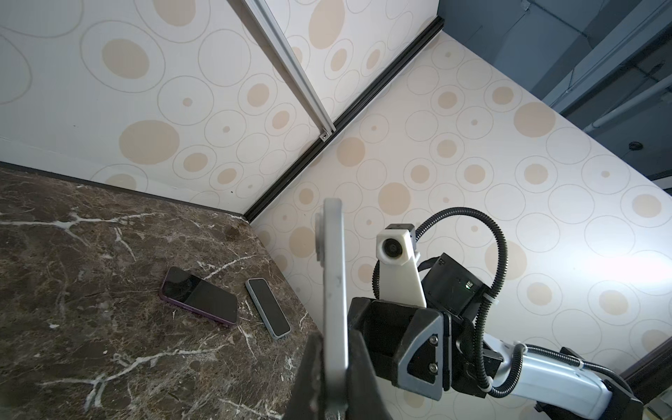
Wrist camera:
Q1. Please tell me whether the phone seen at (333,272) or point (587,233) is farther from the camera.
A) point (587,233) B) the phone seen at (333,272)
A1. A

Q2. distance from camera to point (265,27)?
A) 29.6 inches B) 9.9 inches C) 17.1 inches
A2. C

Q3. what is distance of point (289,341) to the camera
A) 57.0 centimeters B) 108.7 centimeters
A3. A

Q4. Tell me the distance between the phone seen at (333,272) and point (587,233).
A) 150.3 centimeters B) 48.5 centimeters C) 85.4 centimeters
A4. C

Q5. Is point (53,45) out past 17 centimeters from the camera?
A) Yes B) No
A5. A

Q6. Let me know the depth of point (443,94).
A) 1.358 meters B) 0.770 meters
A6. B

